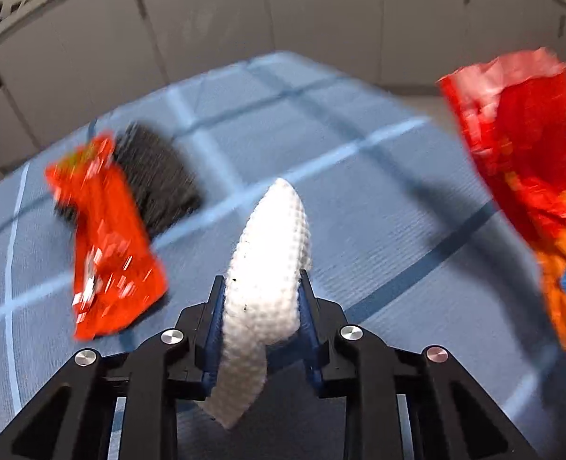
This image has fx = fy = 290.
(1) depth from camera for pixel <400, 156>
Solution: around 21.5 centimetres
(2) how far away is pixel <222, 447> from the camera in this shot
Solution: around 11.1 centimetres
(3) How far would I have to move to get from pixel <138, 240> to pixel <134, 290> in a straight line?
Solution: around 3.3 centimetres
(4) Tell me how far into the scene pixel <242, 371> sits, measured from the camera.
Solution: around 10.0 centimetres
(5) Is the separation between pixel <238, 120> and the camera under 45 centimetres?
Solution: yep
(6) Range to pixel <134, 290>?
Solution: around 15.6 centimetres
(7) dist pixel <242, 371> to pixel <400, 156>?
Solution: around 19.4 centimetres
